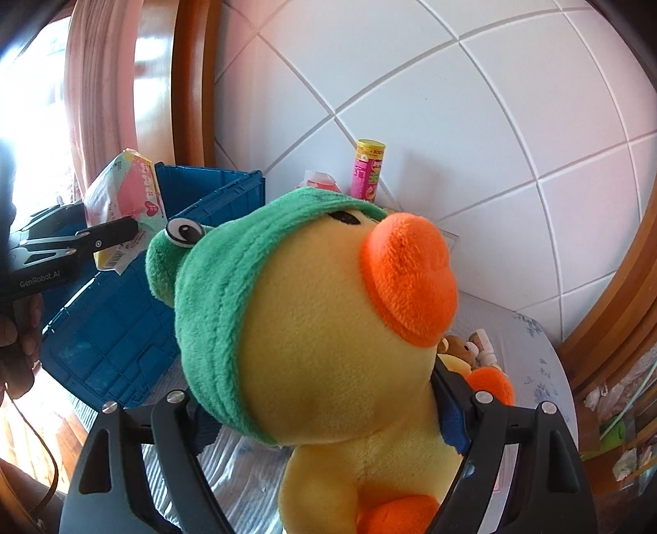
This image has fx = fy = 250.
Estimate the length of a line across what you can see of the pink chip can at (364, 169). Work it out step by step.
Real size: about 6.5 cm
Opposite edges: (353, 167), (380, 172)
Size in pixels = sqrt((380 - 353)^2 + (172 - 167)^2) = 27 px
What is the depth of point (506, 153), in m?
0.480
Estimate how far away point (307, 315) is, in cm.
6.3
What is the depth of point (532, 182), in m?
0.484
